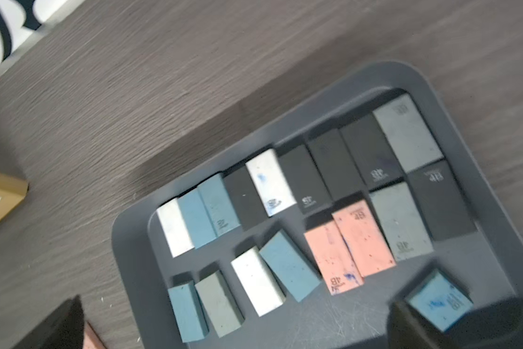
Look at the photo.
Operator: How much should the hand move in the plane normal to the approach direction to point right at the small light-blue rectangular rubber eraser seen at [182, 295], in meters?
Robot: Left by 0.055m / down by 0.161m.
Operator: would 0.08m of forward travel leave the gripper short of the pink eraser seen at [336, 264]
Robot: Yes.
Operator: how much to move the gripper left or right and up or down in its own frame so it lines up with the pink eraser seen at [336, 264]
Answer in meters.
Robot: Right by 0.066m / down by 0.092m.
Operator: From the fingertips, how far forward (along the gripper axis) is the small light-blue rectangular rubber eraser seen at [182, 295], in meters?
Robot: 0.132m.
